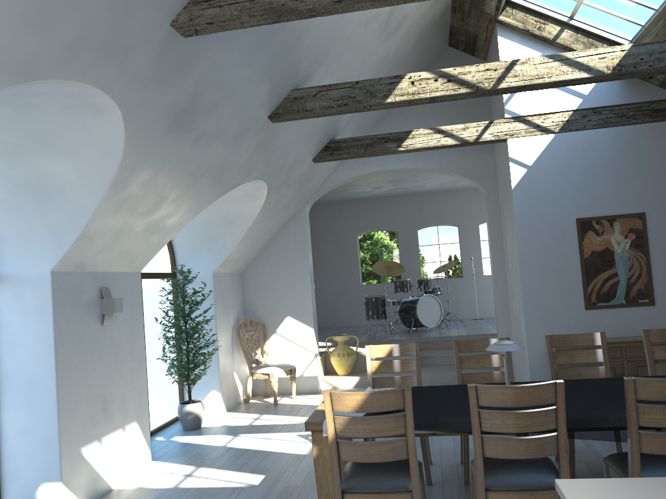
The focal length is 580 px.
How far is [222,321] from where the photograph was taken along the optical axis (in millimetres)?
7565

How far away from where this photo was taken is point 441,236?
1328cm

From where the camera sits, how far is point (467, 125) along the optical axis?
6.86 metres

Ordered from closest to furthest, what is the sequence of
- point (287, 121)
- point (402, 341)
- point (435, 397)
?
point (435, 397), point (287, 121), point (402, 341)

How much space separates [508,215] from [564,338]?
8.88 ft

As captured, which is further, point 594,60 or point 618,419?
point 594,60

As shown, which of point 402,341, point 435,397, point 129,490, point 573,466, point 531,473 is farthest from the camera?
point 402,341

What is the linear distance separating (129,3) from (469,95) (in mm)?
3045

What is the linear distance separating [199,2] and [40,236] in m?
2.15

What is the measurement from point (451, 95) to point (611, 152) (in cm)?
270

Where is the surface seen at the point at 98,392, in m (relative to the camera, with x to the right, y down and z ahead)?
(-1.91, 1.16, 4.70)

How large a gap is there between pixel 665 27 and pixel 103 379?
19.5 ft

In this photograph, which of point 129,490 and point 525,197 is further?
point 525,197

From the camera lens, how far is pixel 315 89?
515 cm

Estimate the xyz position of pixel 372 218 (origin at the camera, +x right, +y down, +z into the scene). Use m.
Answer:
(0.93, -0.72, 13.46)

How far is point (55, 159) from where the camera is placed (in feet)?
12.8

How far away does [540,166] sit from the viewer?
6686 millimetres

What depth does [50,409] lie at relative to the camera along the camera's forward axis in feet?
13.8

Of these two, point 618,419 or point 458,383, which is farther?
point 458,383

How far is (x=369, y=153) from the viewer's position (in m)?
7.05

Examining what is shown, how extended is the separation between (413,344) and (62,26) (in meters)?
3.48

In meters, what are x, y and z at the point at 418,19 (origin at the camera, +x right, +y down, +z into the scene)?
(0.95, -2.56, 6.42)

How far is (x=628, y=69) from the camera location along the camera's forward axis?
471 centimetres
